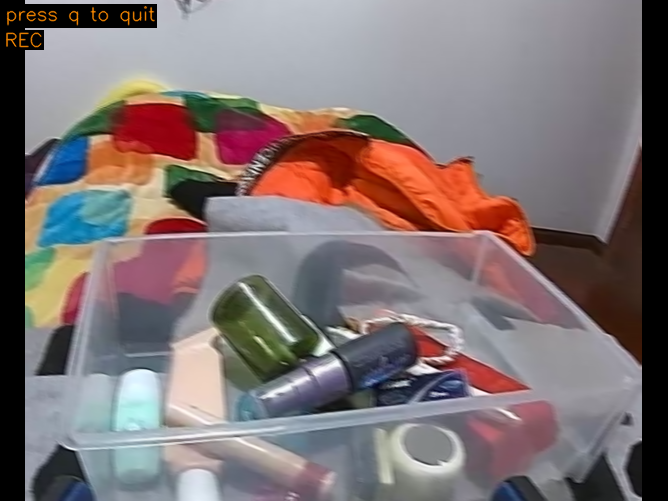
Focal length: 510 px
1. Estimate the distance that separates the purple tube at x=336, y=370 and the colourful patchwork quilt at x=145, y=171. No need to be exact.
62 centimeters.
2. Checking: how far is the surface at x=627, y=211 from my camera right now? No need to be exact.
221 centimeters.
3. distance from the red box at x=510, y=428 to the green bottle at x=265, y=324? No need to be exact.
14 centimeters.
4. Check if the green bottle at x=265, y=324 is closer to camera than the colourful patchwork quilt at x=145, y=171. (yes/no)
Yes.
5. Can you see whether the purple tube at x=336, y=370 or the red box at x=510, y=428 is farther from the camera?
The purple tube.
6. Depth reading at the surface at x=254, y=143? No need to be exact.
88 centimeters.
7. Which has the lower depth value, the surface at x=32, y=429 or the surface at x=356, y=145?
The surface at x=32, y=429.
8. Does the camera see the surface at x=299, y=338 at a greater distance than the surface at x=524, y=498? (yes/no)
Yes.
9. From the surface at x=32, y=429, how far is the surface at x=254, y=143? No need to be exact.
72 centimeters.
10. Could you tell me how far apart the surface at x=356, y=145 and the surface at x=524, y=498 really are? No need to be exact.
55 centimeters.
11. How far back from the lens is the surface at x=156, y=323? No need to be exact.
30 centimeters.
